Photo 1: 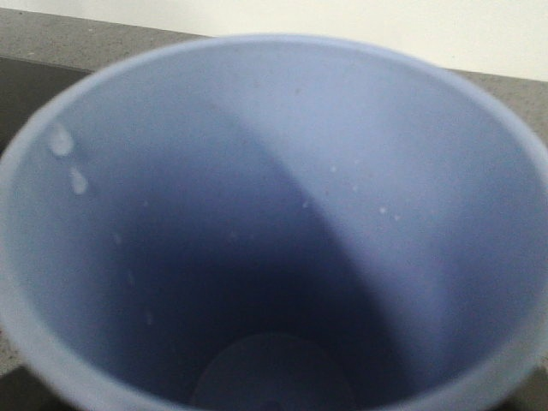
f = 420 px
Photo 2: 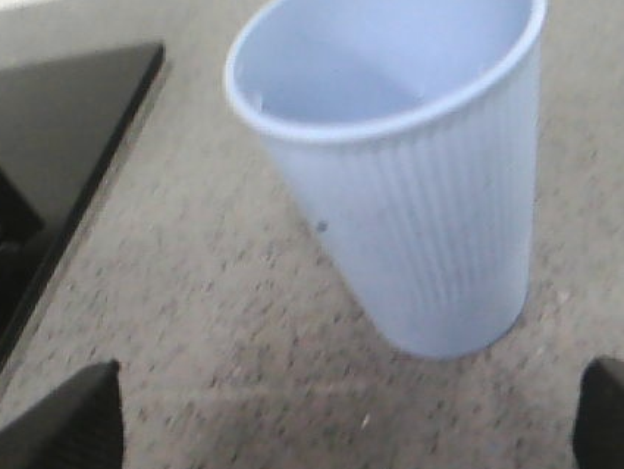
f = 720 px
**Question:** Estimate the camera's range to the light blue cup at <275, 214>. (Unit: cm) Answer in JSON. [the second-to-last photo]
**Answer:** {"answer_cm": 13.6}

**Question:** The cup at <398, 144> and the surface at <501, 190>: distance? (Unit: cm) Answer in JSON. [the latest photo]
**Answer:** {"answer_cm": 3.9}

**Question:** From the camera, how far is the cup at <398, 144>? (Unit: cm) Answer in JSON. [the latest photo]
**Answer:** {"answer_cm": 15.8}

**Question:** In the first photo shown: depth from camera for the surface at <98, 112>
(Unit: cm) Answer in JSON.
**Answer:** {"answer_cm": 9.8}

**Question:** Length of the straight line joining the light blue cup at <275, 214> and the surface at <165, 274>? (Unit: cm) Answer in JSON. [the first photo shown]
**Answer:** {"answer_cm": 3.9}

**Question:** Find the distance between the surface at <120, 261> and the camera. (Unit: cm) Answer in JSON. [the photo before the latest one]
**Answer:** {"answer_cm": 10.8}

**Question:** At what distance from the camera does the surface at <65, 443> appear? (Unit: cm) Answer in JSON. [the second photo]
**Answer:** {"answer_cm": 9.1}

